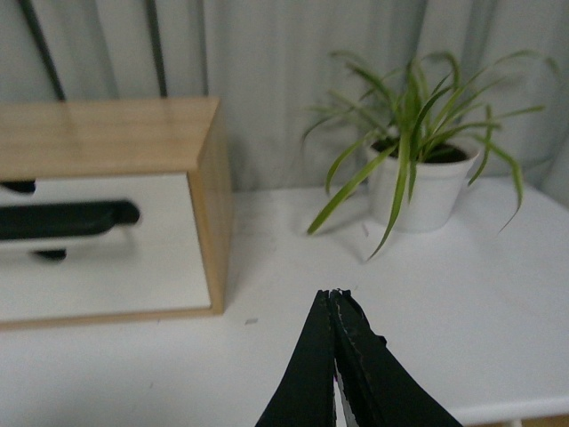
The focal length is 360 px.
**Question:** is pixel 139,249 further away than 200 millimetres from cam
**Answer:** Yep

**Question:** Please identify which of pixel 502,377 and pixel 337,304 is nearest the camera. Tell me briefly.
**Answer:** Pixel 337,304 is closer to the camera.

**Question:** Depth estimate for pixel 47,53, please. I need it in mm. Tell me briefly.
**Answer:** Approximately 543 millimetres.

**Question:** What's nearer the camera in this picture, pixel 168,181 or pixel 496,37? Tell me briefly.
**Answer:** Pixel 168,181, I think.

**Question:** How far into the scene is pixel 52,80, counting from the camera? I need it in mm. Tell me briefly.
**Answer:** Roughly 559 millimetres from the viewpoint.

